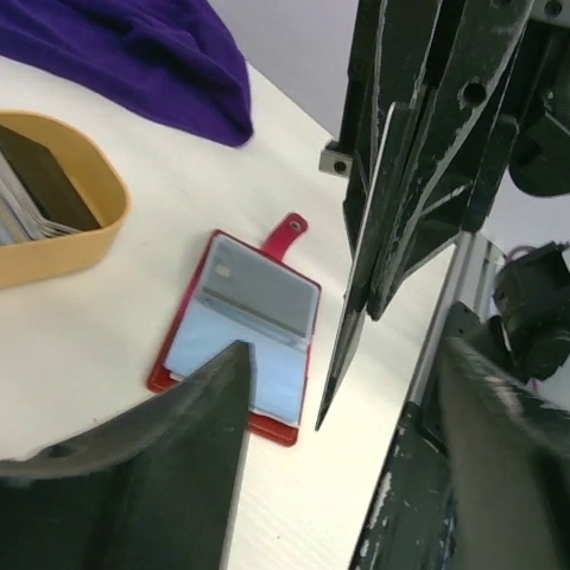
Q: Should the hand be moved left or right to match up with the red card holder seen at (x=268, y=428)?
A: left
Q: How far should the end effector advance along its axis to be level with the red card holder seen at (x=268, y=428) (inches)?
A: 2.4 in
